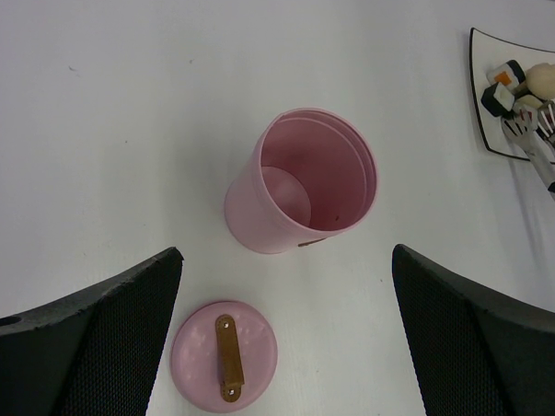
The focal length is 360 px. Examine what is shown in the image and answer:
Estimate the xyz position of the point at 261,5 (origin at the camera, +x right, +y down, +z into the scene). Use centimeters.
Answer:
(-2.1, -27.8, 49.1)

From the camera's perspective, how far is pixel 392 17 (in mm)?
555

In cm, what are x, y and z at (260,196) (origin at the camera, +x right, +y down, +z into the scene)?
(-1.4, -0.9, 28.2)

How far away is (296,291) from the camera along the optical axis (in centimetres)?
41.9

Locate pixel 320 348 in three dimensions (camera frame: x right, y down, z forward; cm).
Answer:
(5.0, 16.2, 41.3)

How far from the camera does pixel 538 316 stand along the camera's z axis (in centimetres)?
7.5

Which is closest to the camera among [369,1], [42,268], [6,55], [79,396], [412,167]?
[79,396]

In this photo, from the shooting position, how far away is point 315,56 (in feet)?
1.63

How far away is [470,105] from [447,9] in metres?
0.18

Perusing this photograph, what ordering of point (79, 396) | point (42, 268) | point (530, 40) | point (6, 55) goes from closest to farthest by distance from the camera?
point (79, 396) < point (42, 268) < point (6, 55) < point (530, 40)

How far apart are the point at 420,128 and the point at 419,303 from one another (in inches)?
18.22

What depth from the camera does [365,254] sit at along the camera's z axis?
45.4 cm

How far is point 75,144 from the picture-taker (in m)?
0.39

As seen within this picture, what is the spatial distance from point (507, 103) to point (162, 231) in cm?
54.1

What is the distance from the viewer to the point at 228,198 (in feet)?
1.30

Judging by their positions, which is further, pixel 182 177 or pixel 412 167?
pixel 412 167

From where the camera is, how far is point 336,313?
427mm

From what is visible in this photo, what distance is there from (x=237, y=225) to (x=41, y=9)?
0.33 meters

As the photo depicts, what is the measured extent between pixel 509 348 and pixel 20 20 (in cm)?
51.9

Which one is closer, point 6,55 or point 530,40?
point 6,55

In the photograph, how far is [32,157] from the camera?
1.219 ft

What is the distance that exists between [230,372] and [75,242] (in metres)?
0.20
